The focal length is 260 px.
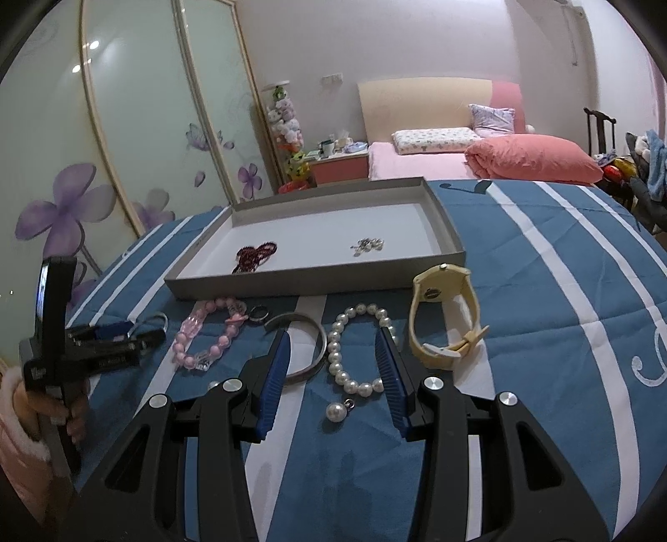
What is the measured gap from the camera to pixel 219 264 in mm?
329

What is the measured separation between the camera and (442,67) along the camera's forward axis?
1493 millimetres

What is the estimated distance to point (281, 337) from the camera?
11.0cm

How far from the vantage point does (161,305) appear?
0.285 meters

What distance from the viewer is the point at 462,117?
5.460 feet

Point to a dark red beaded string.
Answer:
[254,255]

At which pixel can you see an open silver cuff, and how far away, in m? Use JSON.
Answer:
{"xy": [306, 346], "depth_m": 0.198}

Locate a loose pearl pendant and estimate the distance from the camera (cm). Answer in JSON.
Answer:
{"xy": [337, 410], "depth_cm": 14.2}

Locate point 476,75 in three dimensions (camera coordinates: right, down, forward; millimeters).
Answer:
(1216, -1667, 1454)

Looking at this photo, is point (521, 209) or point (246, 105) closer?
point (521, 209)

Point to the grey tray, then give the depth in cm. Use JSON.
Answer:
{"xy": [316, 279], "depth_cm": 22.7}

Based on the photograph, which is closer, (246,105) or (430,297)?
(430,297)

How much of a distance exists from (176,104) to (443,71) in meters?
2.003

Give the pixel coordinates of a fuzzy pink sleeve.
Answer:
(16, 442)

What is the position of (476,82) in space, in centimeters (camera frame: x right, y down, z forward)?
(119.5, -157.4, 146.1)

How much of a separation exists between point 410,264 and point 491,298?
80 millimetres

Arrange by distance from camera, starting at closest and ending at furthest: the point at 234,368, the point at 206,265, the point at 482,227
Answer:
the point at 234,368 < the point at 482,227 < the point at 206,265

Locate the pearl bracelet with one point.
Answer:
[354, 350]

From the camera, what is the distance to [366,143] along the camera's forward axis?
192.1 cm

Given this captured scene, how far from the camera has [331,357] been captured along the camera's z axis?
0.178 meters

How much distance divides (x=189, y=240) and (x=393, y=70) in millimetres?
2119

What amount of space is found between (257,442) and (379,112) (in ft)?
7.364

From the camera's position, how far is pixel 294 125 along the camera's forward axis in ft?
6.159
